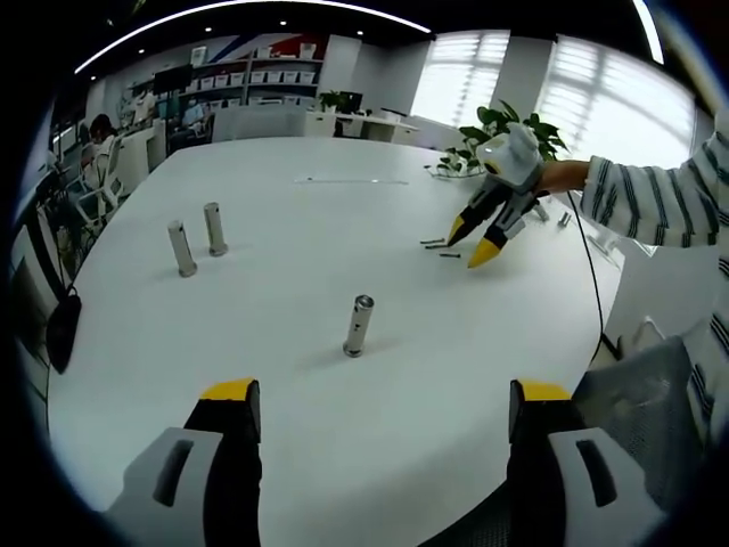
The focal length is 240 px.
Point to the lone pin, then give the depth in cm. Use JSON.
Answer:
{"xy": [358, 326], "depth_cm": 17.8}

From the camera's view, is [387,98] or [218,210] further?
[387,98]

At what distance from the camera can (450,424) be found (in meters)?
0.17

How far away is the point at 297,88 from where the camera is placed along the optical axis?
131.88 inches

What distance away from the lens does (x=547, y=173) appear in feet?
0.79

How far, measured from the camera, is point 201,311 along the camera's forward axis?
0.629 feet

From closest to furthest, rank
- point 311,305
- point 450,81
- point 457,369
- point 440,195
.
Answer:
1. point 457,369
2. point 311,305
3. point 440,195
4. point 450,81

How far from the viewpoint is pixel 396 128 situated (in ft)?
8.83

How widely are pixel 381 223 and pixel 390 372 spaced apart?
0.26 meters

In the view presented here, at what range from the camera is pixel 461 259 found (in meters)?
0.36

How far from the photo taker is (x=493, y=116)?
636 mm

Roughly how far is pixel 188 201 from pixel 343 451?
479 mm

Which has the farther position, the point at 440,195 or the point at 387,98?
the point at 387,98

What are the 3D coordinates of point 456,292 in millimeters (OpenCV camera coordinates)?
(98, 17, 299)

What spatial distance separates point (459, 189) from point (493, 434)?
67.6cm

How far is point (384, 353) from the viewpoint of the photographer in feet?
0.69

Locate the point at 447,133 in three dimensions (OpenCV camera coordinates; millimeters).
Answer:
(941, -2023, 2848)

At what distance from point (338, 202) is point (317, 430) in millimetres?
373
